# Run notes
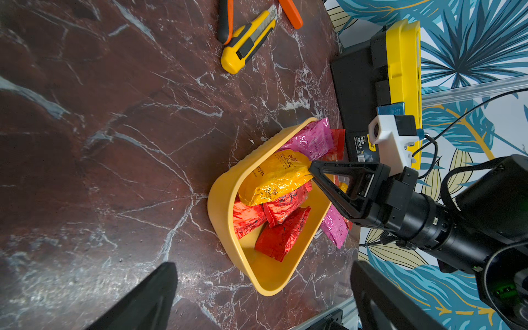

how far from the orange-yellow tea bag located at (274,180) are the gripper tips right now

139 millimeters

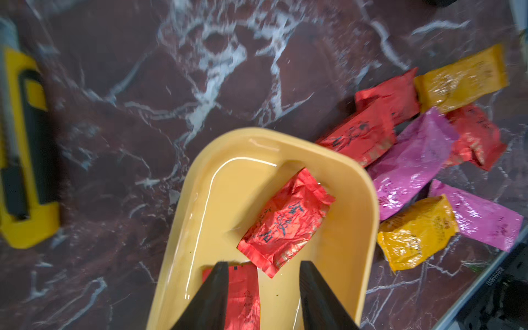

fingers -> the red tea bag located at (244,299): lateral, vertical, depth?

left by 17 millimeters, down by 97 millimeters and forward by 39 millimeters

